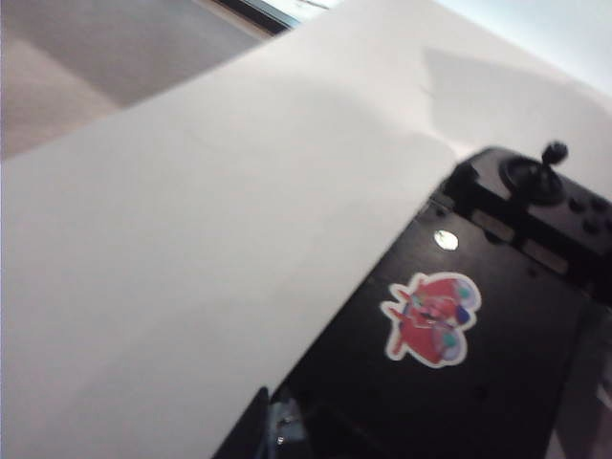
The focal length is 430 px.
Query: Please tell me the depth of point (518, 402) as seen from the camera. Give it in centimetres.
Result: 14.8
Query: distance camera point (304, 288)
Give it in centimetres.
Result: 19.1
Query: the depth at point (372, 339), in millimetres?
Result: 149
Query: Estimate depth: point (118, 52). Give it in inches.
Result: 55.4
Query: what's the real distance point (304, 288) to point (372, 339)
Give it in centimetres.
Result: 4.9
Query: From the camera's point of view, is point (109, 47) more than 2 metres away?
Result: no
